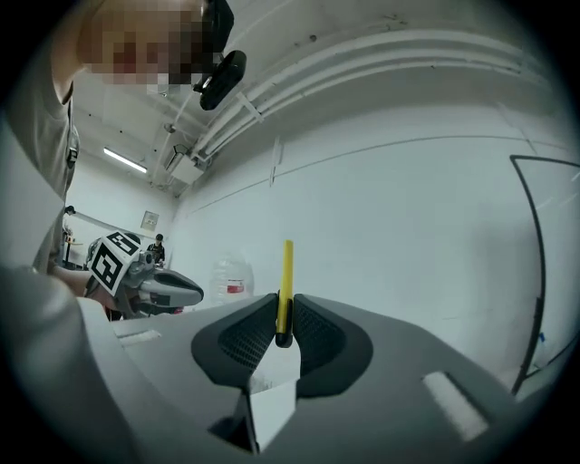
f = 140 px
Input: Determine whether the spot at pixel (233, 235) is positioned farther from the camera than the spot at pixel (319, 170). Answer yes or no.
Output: Yes.
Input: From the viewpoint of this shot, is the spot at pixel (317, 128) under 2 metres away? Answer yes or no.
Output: Yes.
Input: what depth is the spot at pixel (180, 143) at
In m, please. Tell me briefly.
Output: Somewhere near 1.92 metres.
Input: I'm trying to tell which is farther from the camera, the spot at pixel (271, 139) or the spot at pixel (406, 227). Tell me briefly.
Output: The spot at pixel (271, 139) is further.
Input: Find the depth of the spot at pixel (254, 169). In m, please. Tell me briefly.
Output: The depth is 1.54 metres.
